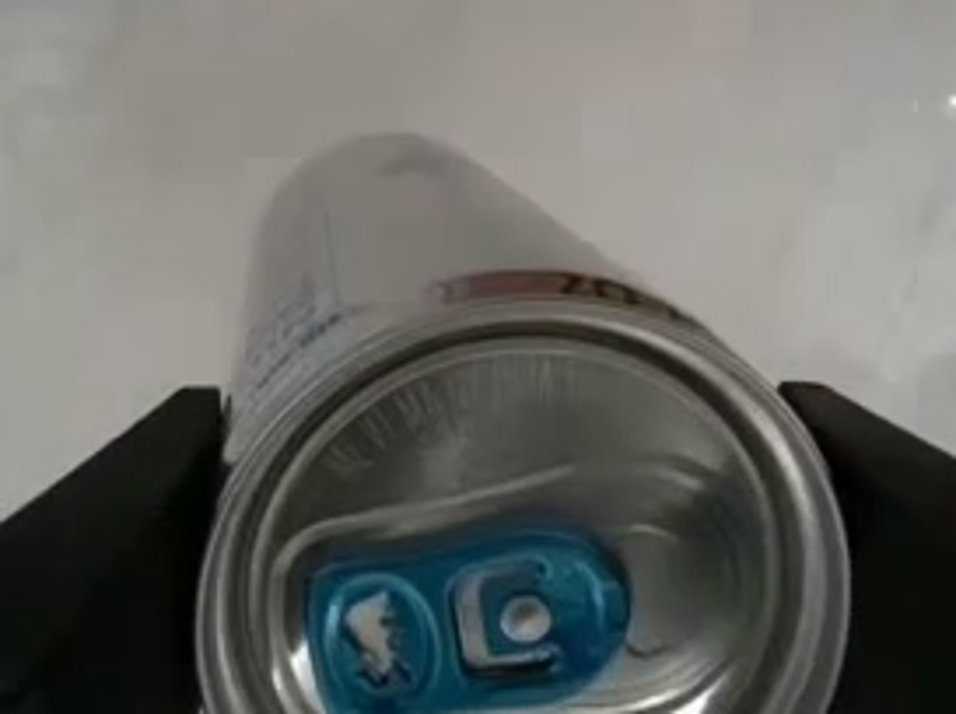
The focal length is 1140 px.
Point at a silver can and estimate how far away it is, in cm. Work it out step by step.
Position in the image: (523, 572)
Edge pixels: (233, 473), (845, 573)
Apparent span = sqrt((845 - 233)^2 + (573 - 473)^2) = 620 px
Actual span ≈ 4.5 cm
Distance = focal length * actual span / apparent span = 1140 * 4.5 / 620 = 8.3 cm
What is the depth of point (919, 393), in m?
0.318
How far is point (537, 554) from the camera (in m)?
0.086
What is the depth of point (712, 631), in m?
0.087
